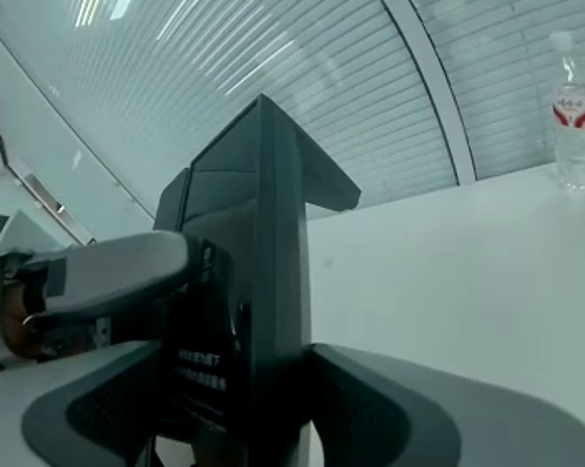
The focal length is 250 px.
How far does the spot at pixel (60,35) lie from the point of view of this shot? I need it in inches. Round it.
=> That's 18 in.
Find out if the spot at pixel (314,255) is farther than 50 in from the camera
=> no
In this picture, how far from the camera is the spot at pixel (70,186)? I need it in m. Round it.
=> I'd estimate 1.16 m.
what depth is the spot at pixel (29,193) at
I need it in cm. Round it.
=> It's roughly 177 cm from the lens.
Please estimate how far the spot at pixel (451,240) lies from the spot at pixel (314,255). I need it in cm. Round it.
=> About 28 cm, straight-line.
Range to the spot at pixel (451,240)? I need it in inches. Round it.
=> That's 16 in.
